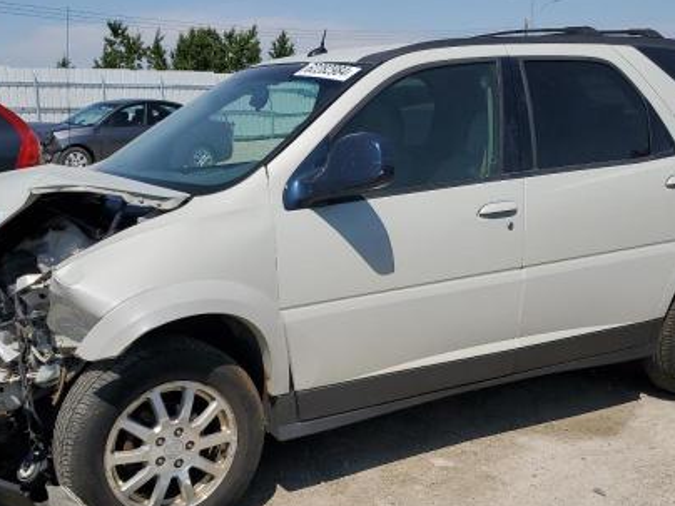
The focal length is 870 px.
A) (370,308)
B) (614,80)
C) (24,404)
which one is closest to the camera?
(24,404)

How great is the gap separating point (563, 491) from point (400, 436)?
890 millimetres

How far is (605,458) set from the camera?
4206 millimetres

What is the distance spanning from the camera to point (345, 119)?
142 inches

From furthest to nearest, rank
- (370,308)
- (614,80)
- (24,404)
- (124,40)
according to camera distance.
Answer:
(124,40) → (614,80) → (370,308) → (24,404)

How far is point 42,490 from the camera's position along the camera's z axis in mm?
3141

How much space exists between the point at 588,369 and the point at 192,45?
45898 mm

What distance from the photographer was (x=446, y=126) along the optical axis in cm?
394

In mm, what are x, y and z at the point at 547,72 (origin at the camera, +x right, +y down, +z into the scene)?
(999, -860, 4243)

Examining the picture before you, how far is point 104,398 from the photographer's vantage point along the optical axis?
3.06m

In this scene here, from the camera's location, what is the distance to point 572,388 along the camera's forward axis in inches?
202

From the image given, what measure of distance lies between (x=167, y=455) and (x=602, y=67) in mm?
2873

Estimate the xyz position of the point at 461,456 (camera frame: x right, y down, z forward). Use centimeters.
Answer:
(60, 98, 418)

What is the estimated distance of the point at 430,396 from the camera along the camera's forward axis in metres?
3.92

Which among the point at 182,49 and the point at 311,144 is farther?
the point at 182,49

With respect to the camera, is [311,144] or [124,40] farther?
[124,40]

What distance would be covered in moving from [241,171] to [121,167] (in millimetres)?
883

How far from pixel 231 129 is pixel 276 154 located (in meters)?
0.63

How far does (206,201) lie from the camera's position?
3.33 m

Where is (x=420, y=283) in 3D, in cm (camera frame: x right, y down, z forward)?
(35, 13, 373)

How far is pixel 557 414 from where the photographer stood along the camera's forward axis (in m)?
4.74

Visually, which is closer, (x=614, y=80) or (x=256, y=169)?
(x=256, y=169)

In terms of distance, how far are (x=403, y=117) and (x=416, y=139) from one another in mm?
112
